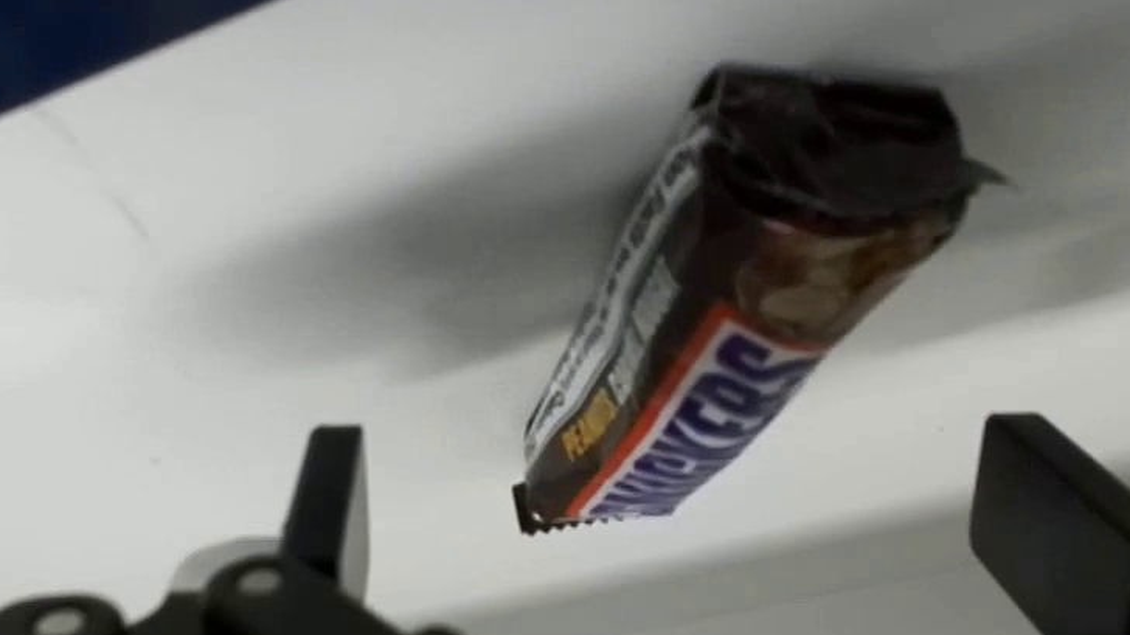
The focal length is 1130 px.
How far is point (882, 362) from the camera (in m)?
0.21
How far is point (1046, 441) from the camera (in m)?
0.14
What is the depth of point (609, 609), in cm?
35.8
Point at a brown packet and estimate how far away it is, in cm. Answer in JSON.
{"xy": [744, 301], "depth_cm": 13.6}
